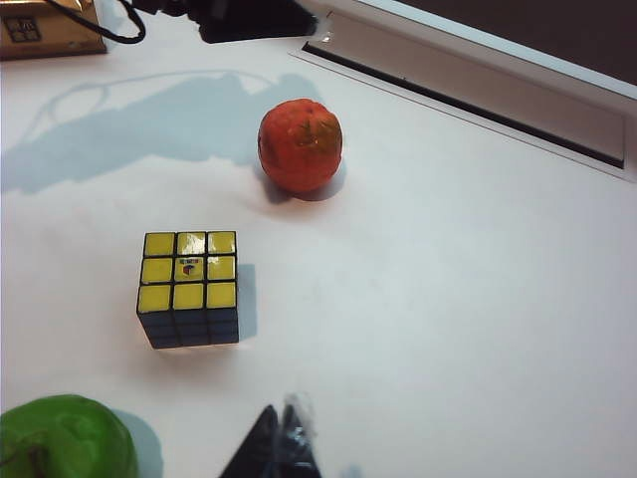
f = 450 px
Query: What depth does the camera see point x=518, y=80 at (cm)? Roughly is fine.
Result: approximately 54 centimetres
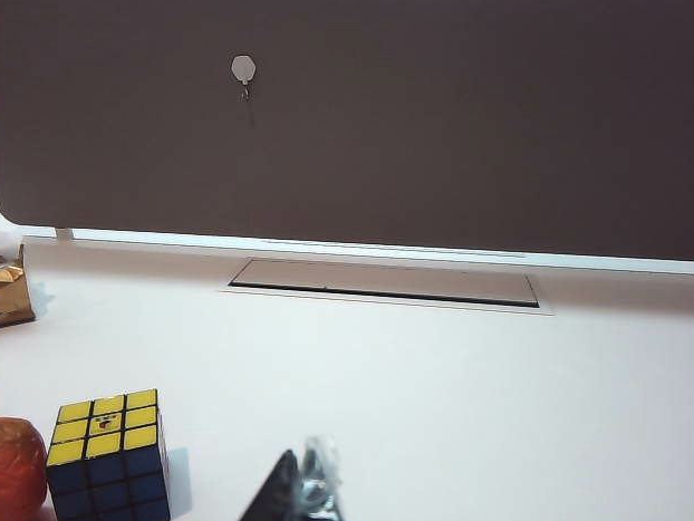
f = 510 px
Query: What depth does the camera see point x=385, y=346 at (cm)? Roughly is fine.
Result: approximately 49 centimetres
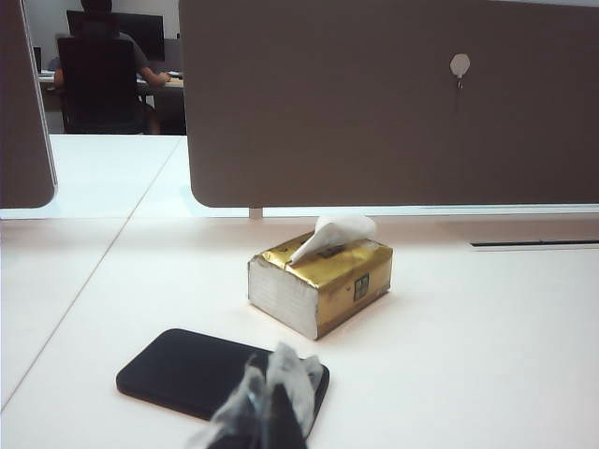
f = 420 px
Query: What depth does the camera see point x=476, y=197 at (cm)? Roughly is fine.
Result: approximately 74 centimetres
